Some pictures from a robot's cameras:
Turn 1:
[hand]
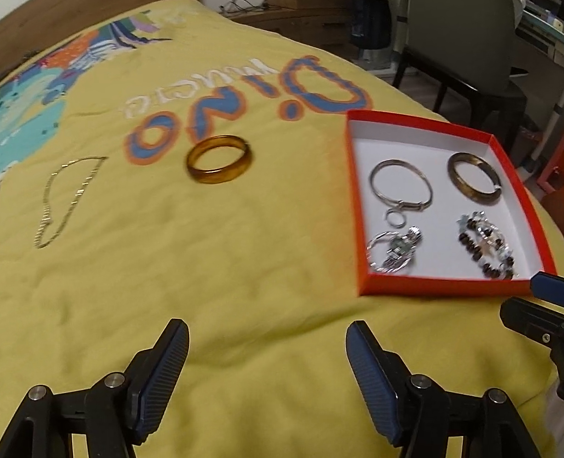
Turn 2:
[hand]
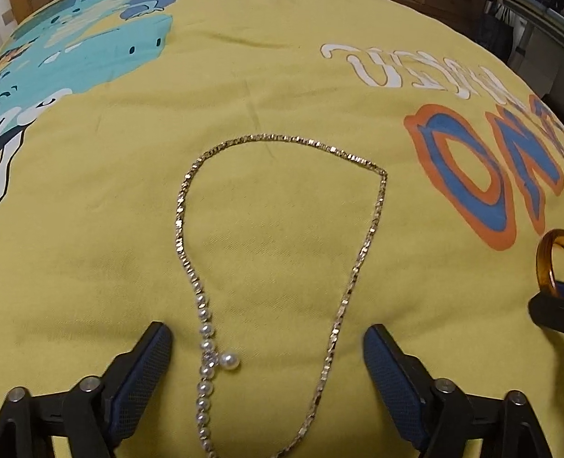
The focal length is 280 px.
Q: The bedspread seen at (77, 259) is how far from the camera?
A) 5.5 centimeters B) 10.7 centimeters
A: B)
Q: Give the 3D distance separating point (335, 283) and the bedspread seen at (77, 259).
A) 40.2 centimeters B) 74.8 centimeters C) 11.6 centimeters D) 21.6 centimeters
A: C)
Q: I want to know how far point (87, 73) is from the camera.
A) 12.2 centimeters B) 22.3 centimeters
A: B)
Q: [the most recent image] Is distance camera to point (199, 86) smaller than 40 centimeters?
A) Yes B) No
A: A)
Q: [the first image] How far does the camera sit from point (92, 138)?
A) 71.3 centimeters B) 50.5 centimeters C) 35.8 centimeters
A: C)
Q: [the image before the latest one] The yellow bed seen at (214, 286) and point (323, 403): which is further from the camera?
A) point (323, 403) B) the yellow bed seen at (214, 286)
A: B)
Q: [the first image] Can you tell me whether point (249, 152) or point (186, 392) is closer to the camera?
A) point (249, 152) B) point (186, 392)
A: B)
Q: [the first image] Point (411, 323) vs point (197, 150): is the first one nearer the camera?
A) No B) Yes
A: B)
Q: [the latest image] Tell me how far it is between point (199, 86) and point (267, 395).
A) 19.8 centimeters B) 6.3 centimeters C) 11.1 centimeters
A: A)
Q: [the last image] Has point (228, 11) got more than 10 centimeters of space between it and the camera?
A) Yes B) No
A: A)
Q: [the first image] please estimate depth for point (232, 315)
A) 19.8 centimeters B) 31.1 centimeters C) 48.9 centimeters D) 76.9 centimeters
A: A)
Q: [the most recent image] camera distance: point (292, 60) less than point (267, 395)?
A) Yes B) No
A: B)
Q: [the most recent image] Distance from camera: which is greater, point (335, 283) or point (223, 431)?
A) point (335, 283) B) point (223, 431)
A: A)
